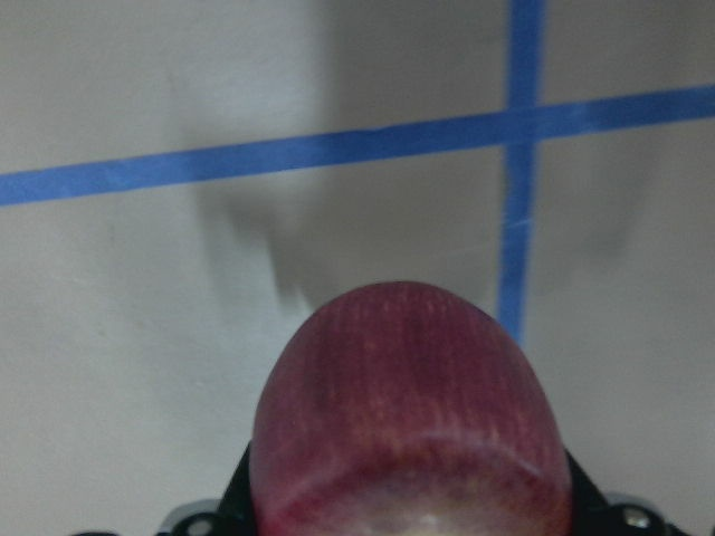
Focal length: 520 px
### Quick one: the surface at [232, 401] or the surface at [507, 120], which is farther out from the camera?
The farther one is the surface at [232, 401].

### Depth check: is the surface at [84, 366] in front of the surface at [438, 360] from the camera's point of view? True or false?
False.

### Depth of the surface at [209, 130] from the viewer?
Depth: 15.3 centimeters.

